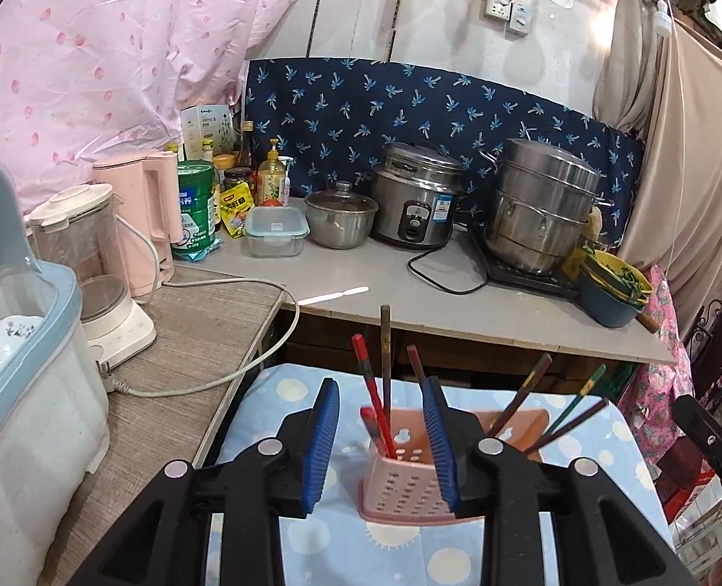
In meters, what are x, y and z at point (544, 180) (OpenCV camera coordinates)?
(0.420, -0.265, 0.627)

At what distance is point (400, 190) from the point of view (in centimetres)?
77.4

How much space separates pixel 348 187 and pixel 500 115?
1.880 feet

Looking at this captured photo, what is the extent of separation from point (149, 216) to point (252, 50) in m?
0.781

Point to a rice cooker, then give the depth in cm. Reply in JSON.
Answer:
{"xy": [415, 203], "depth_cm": 77.4}

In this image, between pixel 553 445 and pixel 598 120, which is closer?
pixel 553 445

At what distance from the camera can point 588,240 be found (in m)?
0.792

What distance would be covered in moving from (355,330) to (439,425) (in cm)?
55.4

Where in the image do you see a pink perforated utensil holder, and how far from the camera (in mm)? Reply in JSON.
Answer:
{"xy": [405, 485], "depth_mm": 251}

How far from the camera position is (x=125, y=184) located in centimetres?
38.2

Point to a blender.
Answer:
[100,275]

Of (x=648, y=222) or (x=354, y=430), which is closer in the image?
(x=354, y=430)

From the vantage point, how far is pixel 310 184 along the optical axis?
1.113 metres

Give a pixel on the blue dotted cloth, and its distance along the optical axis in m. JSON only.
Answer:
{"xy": [431, 563], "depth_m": 0.253}

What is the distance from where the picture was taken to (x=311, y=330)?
673mm

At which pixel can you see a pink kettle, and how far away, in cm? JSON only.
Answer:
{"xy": [148, 223], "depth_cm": 44.8}

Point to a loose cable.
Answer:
(223, 380)

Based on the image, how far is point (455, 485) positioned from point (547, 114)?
115.3 centimetres

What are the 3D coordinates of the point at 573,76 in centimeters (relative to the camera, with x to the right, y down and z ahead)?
(78.3, -83.3, 81.3)

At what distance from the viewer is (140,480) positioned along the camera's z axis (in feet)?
0.763

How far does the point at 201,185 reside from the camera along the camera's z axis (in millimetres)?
589

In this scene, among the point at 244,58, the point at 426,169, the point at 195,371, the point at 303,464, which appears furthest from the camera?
the point at 244,58

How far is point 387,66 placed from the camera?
82.4 cm
